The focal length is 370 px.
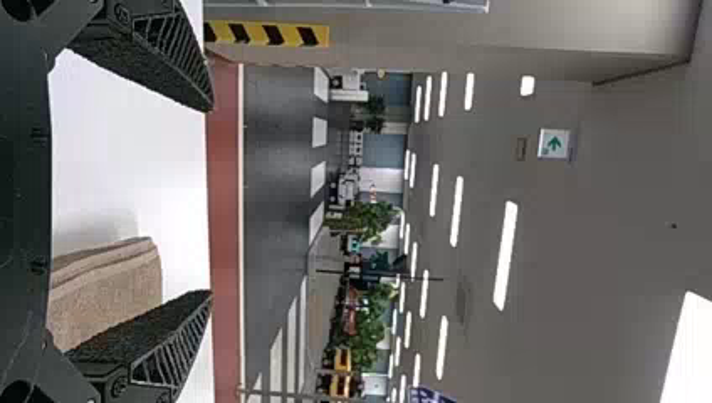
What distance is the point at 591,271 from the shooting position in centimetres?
258.1

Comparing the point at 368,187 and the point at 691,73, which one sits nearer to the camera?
the point at 691,73

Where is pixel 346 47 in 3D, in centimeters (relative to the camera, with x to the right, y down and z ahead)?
(-5.3, -86.1, 205.3)

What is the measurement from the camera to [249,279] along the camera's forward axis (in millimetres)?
3552

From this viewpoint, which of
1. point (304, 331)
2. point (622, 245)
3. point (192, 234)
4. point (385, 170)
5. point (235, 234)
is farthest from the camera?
point (385, 170)

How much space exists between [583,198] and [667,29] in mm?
1252

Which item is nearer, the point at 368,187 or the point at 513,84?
the point at 513,84

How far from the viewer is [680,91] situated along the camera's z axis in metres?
1.914

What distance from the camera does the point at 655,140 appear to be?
206.6 cm

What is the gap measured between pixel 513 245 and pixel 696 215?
2.272 metres

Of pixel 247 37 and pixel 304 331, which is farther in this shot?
pixel 304 331

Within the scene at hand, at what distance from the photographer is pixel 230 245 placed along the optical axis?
120.63 inches

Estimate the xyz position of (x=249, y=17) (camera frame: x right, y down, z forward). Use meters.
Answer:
(-0.570, -0.974, 1.929)

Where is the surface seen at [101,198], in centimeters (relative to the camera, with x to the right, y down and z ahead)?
(-25.0, -0.1, 35.4)

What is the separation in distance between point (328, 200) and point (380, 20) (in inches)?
296.35

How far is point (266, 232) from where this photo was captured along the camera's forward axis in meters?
4.021

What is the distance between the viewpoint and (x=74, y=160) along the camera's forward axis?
0.317 metres

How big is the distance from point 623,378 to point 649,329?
399 mm

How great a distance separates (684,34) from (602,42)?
40.3 cm

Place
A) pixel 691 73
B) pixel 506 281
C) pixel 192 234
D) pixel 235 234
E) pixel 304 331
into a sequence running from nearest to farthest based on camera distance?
pixel 192 234 → pixel 691 73 → pixel 235 234 → pixel 506 281 → pixel 304 331

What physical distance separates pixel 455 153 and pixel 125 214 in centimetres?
700.3

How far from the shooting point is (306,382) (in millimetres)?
6962

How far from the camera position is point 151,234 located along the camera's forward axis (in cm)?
44.0
